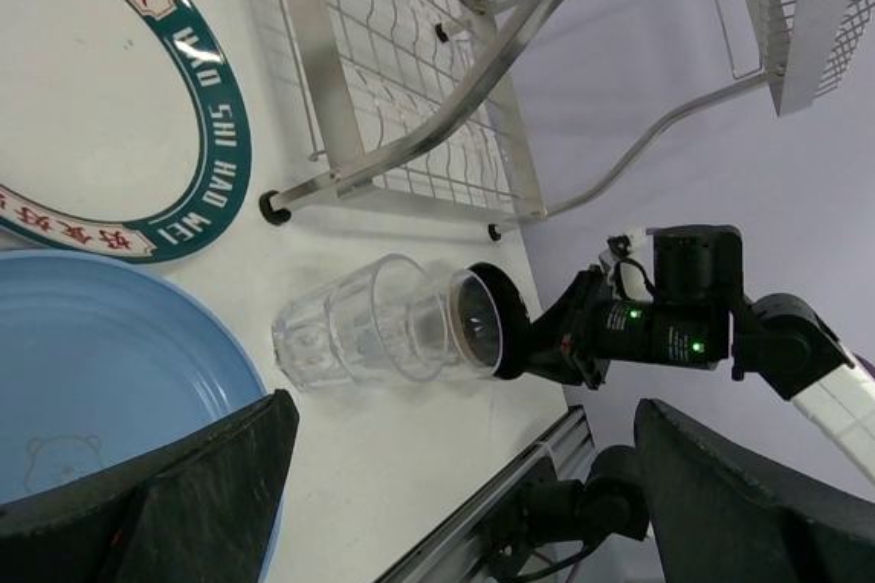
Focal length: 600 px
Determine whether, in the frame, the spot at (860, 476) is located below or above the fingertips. below
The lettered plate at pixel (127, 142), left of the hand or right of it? left
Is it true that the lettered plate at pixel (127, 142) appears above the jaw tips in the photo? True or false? true
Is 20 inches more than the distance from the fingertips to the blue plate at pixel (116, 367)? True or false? true
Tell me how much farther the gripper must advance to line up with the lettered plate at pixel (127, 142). 8.0 inches
